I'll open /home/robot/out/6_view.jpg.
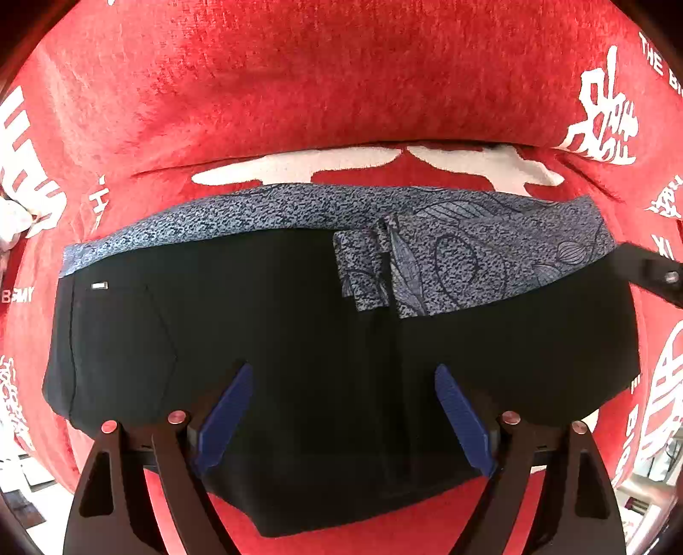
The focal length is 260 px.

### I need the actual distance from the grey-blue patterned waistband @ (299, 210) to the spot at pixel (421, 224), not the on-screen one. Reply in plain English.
A straight line from the grey-blue patterned waistband @ (299, 210) to the spot at pixel (421, 224) would be 0.07 m long.

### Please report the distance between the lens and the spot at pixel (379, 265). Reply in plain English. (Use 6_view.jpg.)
The distance between the camera and the spot at pixel (379, 265) comes out to 0.14 m.

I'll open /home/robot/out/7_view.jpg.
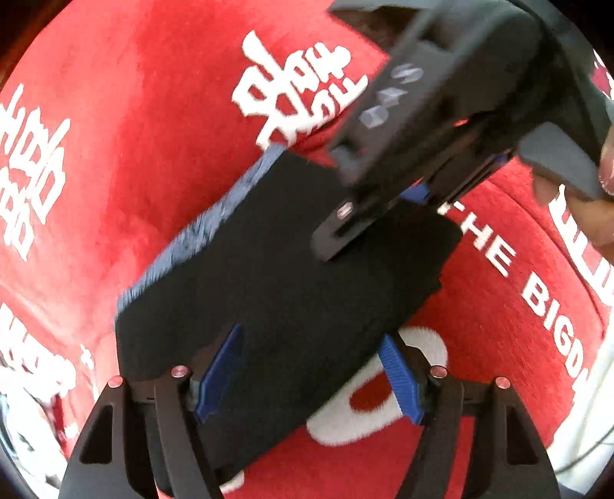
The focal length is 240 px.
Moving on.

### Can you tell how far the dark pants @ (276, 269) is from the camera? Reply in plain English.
From the lens, the dark pants @ (276, 269) are about 0.15 m away.

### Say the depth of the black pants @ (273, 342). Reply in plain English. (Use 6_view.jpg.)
The camera is separated from the black pants @ (273, 342) by 0.14 m.

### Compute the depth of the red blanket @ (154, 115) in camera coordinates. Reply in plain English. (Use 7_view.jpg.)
The range from the camera to the red blanket @ (154, 115) is 0.18 m.

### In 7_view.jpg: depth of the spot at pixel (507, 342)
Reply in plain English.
The camera sees the spot at pixel (507, 342) at a depth of 0.14 m.

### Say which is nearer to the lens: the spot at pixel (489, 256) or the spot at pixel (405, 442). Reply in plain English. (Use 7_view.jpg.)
The spot at pixel (489, 256) and the spot at pixel (405, 442) differ in depth, and the closer of them is the spot at pixel (405, 442).

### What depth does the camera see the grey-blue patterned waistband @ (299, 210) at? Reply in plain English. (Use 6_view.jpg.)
From where the picture was taken, the grey-blue patterned waistband @ (299, 210) is about 0.15 m away.

